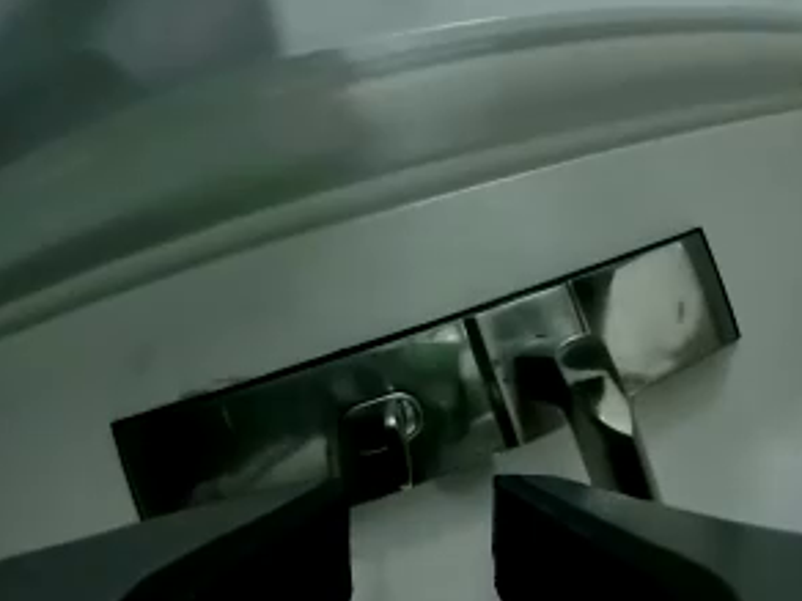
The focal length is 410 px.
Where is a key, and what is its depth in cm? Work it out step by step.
Position in the image: (383, 437)
Edge pixels: (339, 448), (410, 448)
Apparent size = 410 - 339 = 71 px
Physical size ≈ 3.1 cm
Distance = focal length * physical size / apparent size = 410 * 3.1 / 71 = 17.9 cm
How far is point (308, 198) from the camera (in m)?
0.204
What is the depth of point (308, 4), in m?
0.254
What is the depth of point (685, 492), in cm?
18.6
